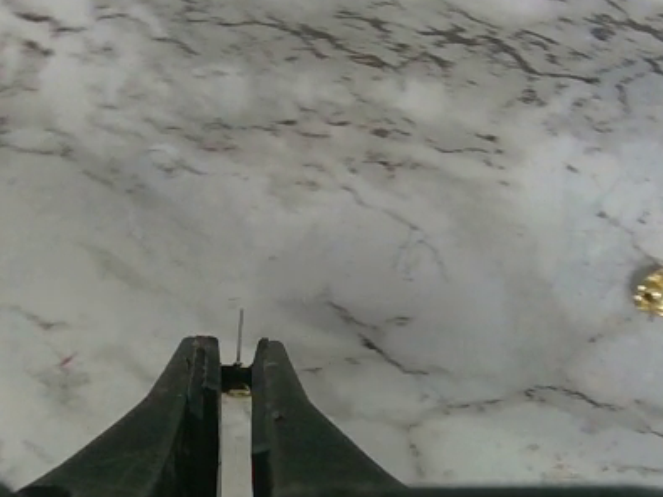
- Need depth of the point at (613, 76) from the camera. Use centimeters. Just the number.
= 14.0
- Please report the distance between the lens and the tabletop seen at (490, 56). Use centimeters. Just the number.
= 14.3
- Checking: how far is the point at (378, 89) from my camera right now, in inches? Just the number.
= 5.9
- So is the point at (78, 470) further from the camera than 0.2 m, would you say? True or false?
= False
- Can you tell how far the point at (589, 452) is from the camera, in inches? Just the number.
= 6.6
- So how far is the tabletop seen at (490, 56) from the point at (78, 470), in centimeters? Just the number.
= 10.7
